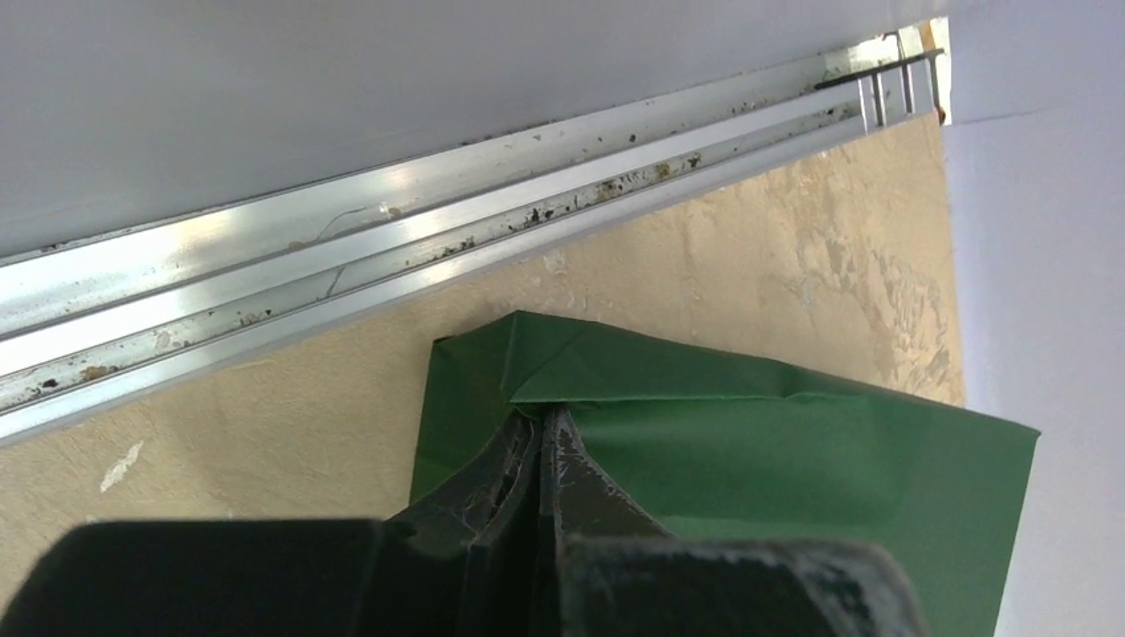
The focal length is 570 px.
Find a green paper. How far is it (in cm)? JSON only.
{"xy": [755, 447], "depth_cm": 18.5}
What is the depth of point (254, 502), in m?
0.174
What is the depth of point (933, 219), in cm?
33.7
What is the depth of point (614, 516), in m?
0.078
